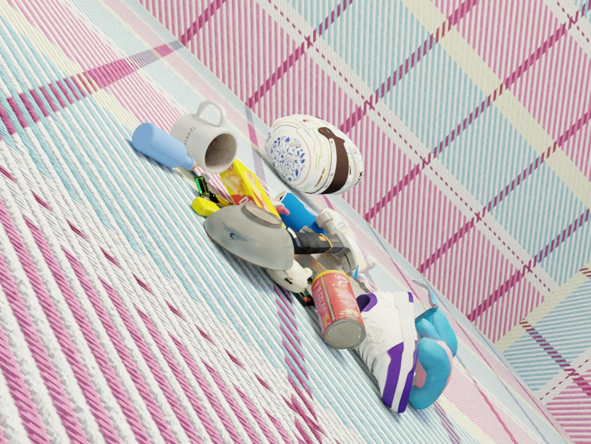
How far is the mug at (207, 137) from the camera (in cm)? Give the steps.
Edge pixels: (182, 115), (227, 169)
Actual size ~ 12.7 cm
Size in pixels = sqrt((227 - 182)**2 + (169 - 115)**2) = 70 px
Focal length ~ 610 px
Depth = focal length * actual size / size in pixels = 610 * 12.7 / 70 = 110.7 cm
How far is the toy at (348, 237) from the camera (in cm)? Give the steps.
Edge pixels: (320, 212), (363, 272)
Actual size ~ 20.1 cm
Size in pixels = sqrt((363 - 320)**2 + (272 - 212)**2) = 74 px
Depth = focal length * actual size / size in pixels = 610 * 20.1 / 74 = 165.7 cm
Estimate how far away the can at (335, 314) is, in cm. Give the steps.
Edge pixels: (325, 270), (348, 348)
Actual size ~ 13.0 cm
Size in pixels = sqrt((348 - 325)**2 + (348 - 270)**2) = 81 px
Depth = focal length * actual size / size in pixels = 610 * 13.0 / 81 = 97.9 cm
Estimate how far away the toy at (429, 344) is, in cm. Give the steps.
Edge pixels: (429, 285), (423, 409)
Actual size ~ 22.2 cm
Size in pixels = sqrt((429 - 423)**2 + (409 - 285)**2) = 124 px
Depth = focal length * actual size / size in pixels = 610 * 22.2 / 124 = 109.2 cm
